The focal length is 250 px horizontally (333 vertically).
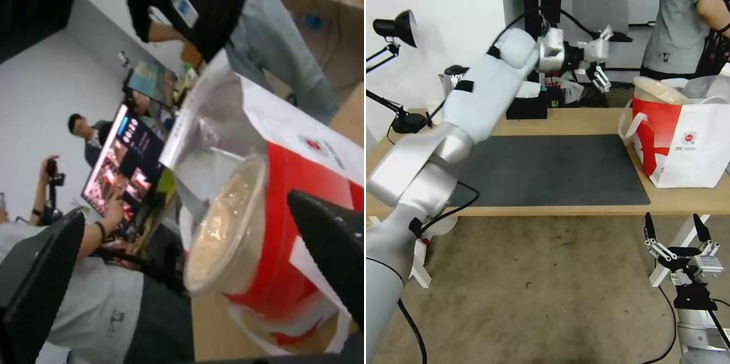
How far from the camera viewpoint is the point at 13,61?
3.505 metres

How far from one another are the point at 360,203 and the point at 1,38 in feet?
14.900

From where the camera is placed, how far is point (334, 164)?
35.0cm

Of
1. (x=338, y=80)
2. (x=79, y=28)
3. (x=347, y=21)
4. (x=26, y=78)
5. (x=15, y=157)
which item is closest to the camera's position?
(x=347, y=21)

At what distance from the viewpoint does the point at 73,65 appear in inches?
164.31

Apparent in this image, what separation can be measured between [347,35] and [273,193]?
1543mm

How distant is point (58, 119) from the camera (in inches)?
135.24

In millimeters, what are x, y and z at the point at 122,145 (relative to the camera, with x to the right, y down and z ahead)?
(-310, -145, 1292)

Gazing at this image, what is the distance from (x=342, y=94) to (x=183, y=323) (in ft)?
4.237

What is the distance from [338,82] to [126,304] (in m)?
1.480

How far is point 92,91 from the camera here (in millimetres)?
4099

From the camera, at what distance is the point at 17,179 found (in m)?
2.692

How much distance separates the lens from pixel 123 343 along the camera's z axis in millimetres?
887

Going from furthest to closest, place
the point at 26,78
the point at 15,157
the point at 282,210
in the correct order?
the point at 26,78 → the point at 15,157 → the point at 282,210

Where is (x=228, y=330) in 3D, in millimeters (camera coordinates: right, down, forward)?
(121, 288, 647)

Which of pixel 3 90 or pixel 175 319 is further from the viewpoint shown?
pixel 3 90

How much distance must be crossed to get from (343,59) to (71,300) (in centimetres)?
173.5

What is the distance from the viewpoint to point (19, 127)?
3027 mm

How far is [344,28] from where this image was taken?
4.504 ft

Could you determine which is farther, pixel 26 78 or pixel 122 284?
pixel 26 78

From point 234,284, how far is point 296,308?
80 millimetres

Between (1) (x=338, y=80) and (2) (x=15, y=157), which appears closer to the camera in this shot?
(1) (x=338, y=80)

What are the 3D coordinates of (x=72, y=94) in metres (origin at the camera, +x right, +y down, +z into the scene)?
(-1.731, -1.037, 3.804)
